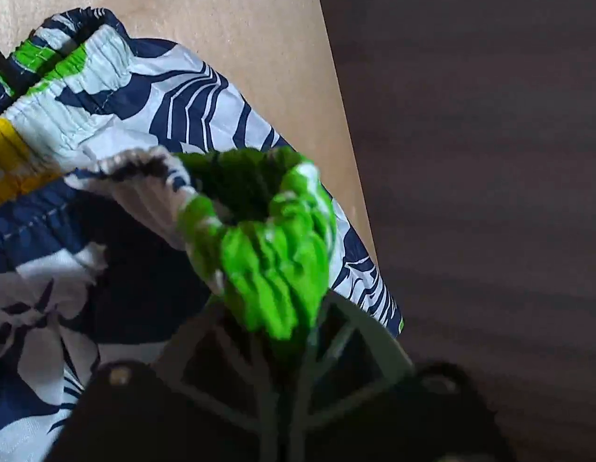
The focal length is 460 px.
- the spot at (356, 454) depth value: 7 cm
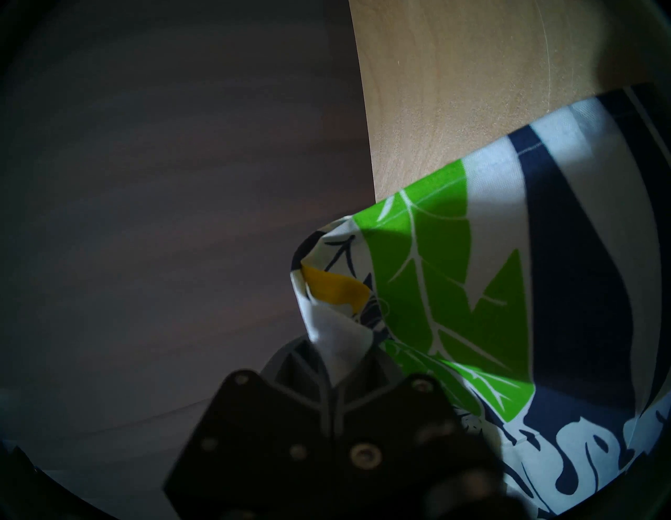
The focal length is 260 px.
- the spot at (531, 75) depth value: 10 cm
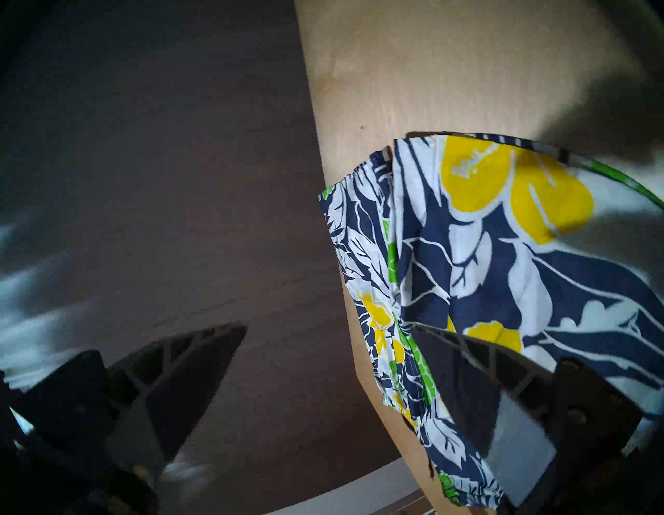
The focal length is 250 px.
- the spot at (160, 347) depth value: 7 cm
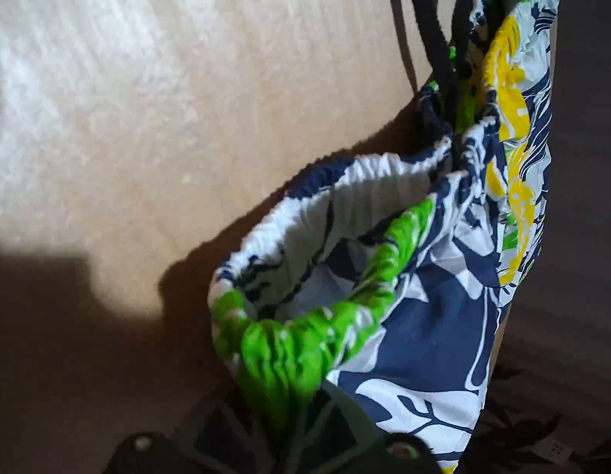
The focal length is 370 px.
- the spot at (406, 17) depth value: 13 cm
